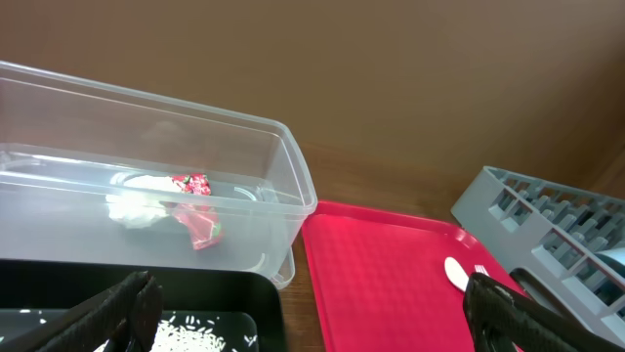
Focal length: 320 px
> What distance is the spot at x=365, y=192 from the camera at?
54.7 centimeters
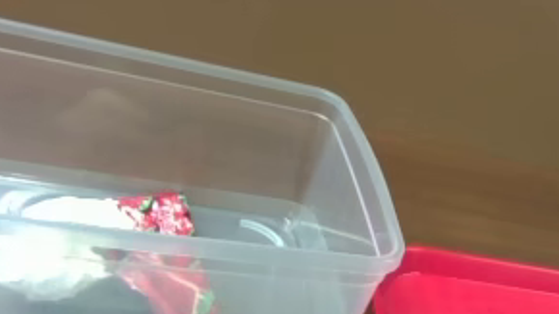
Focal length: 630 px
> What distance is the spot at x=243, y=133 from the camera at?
41.6 centimeters
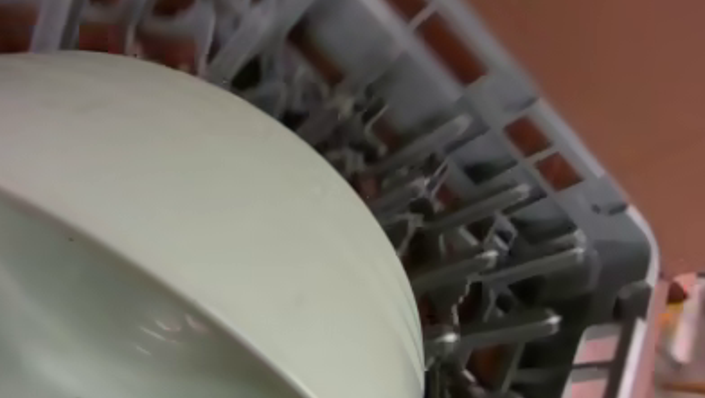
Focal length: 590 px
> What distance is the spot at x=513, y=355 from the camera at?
38.0 centimeters
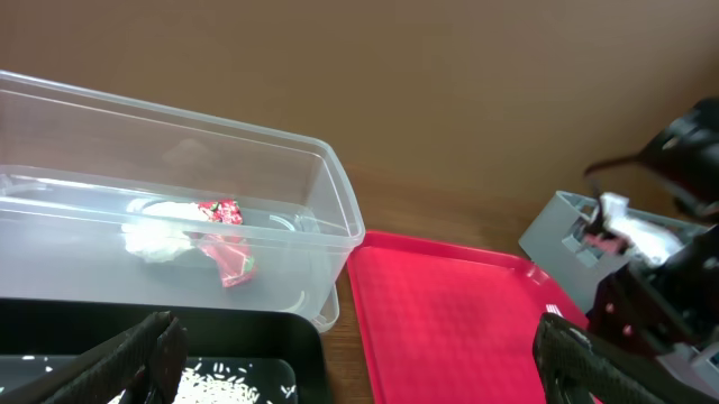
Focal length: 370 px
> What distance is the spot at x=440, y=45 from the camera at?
56.1 centimeters
